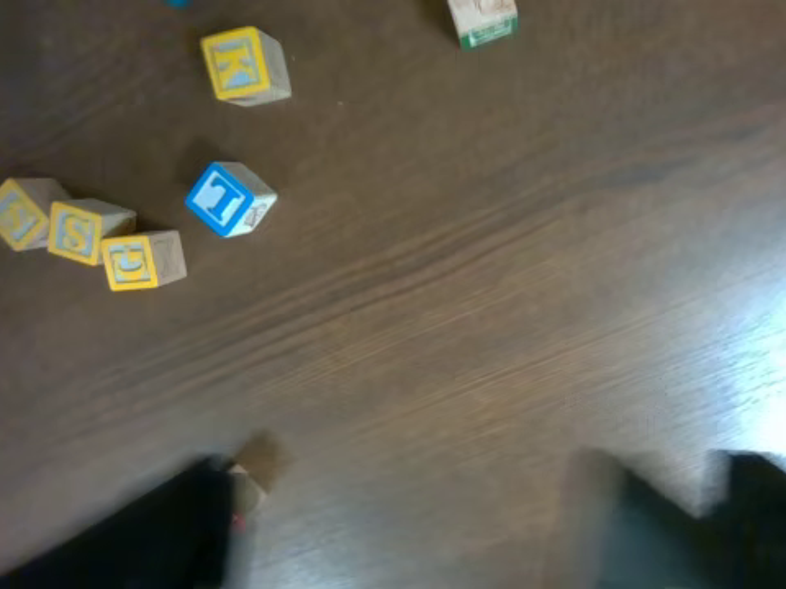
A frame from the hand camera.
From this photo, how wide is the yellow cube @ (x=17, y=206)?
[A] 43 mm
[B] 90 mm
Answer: A
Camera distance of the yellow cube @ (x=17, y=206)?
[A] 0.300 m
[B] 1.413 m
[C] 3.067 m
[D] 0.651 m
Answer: A
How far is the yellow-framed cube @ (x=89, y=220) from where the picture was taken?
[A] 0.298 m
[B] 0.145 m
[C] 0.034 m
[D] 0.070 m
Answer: A
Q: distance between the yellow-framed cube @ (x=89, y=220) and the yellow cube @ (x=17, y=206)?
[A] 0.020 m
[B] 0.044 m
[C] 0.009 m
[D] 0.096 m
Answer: B
